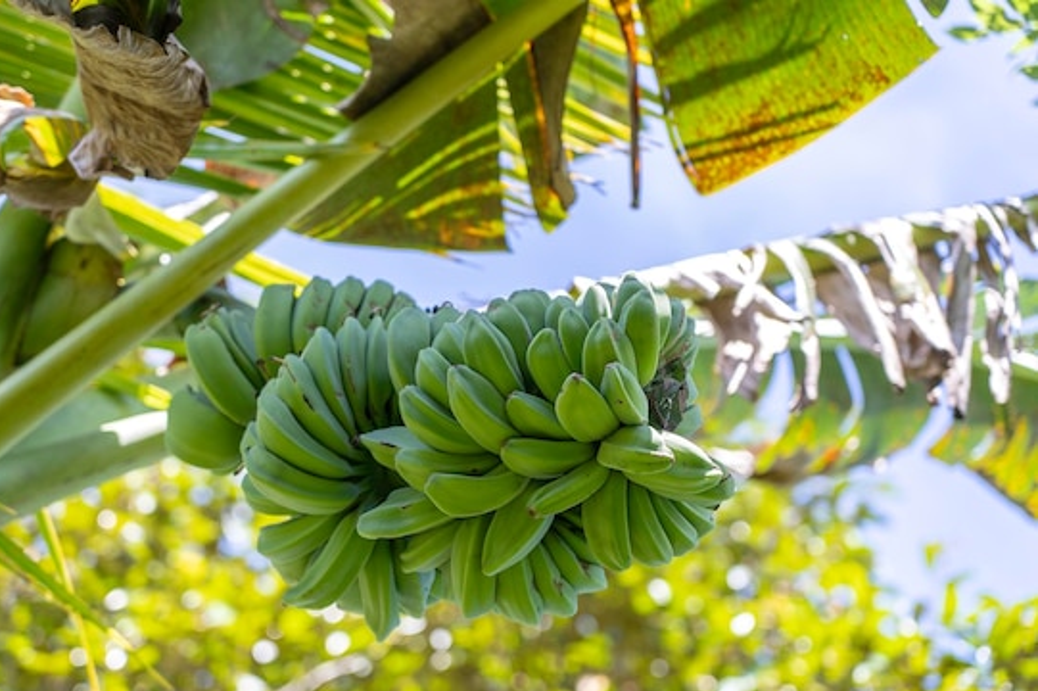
<question>I need the width of the green banana near (300,484). Give it in m. Tell me briefly.</question>
<answer>Probably around 0.04 meters.</answer>
<question>Where along the depth axis is the green banana near (300,484), counting from the camera (m)? Tell me briefly.</question>
<answer>Maybe 2.03 meters.</answer>
<question>How far is the dry banana leaf strip near (12,146) from me, looking through this camera (m)? Answer in a sentence.</question>
<answer>It's about 2.56 meters away.</answer>
<question>Work out how long the bunch of green banana near (455,444) is. Give it in m. Answer in a sentence.</question>
<answer>I'd put the bunch of green banana near (455,444) at 0.54 meters.</answer>
<question>Can you tell how far the bunch of green banana near (455,444) is from the camera (m)? Tell me briefly.</question>
<answer>1.96 meters, roughly.</answer>
